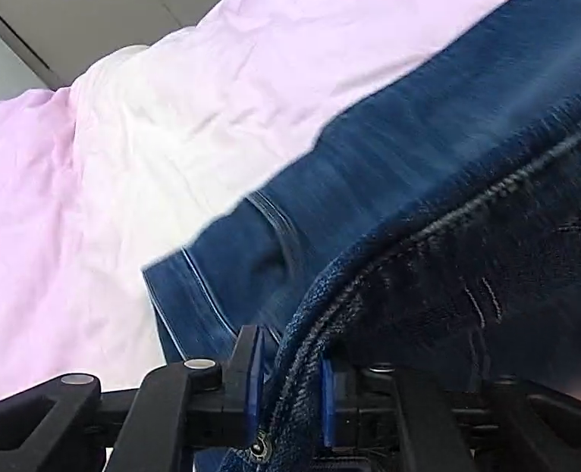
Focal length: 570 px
whether pixel (9, 8) is farther from the viewer than pixel (181, 310)

yes

Give the pixel coordinates of a pink floral bedspread. Write N/A for anything that's not in the picture.

(26, 194)

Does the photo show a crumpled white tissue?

no

